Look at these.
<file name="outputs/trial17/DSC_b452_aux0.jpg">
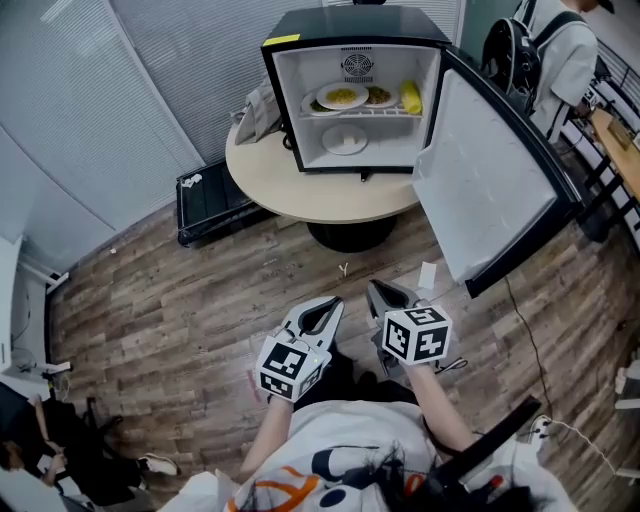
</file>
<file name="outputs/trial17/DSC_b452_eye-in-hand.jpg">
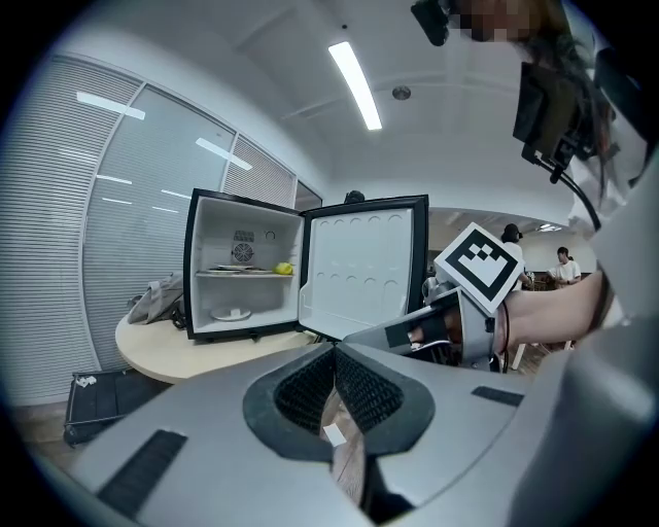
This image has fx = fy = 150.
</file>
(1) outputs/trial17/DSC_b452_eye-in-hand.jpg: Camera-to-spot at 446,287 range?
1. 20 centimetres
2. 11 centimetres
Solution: 2. 11 centimetres
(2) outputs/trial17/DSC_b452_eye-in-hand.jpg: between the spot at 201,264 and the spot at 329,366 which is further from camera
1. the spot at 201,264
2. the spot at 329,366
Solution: 1. the spot at 201,264
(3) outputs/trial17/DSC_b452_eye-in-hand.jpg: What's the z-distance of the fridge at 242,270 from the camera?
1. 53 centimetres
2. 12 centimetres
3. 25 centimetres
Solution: 1. 53 centimetres
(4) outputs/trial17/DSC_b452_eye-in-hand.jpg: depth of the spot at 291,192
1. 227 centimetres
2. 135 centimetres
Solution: 1. 227 centimetres
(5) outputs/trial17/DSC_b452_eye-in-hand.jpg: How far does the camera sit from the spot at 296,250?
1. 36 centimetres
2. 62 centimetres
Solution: 2. 62 centimetres
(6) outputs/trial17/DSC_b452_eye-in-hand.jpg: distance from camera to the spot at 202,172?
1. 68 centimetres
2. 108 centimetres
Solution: 2. 108 centimetres
